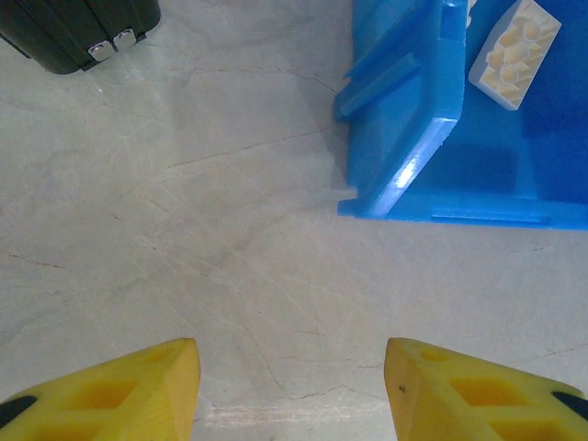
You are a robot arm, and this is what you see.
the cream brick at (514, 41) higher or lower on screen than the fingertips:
higher
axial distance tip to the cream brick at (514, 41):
18 cm
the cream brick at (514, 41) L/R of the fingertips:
right
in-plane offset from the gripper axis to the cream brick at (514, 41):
right by 14 cm, up by 8 cm
